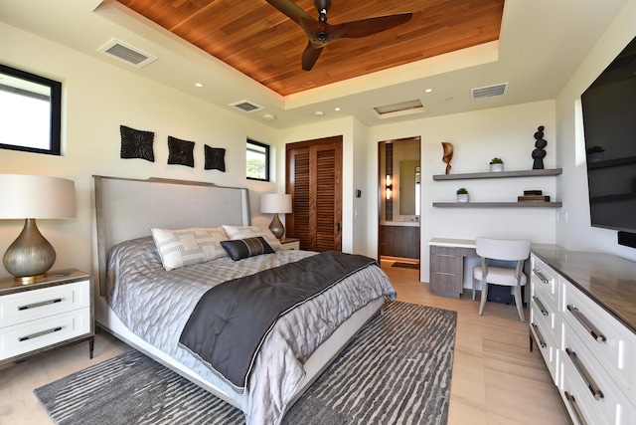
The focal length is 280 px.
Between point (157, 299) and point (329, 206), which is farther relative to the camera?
point (329, 206)

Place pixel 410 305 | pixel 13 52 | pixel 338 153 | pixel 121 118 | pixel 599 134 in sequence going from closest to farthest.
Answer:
pixel 599 134, pixel 13 52, pixel 121 118, pixel 410 305, pixel 338 153

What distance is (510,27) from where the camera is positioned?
217cm

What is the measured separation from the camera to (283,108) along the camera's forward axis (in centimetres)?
406

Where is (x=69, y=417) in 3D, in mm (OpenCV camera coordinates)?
(-1454, 1195, 1611)

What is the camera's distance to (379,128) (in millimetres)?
4859

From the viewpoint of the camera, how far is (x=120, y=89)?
2.93m

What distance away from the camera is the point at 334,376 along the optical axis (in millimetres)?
2014

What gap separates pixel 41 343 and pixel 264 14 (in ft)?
10.3

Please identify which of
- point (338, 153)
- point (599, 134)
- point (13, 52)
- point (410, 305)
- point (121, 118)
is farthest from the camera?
point (338, 153)

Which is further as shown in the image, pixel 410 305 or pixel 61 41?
pixel 410 305

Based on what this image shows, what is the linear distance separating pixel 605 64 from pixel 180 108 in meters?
4.22

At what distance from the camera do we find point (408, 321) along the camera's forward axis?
2.97 metres

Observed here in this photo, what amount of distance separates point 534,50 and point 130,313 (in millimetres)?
4119

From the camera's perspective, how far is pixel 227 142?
411 centimetres

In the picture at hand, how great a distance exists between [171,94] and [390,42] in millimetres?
2619

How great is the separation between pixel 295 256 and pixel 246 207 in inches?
61.0

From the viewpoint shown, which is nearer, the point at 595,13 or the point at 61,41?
the point at 595,13

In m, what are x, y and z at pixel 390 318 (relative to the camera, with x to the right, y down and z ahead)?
(0.80, 1.17, 3.07)

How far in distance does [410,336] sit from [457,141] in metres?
3.01

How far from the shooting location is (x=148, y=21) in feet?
8.07

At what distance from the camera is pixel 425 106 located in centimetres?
392

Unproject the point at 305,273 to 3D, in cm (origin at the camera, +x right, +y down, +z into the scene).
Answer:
(-10, 51, 230)
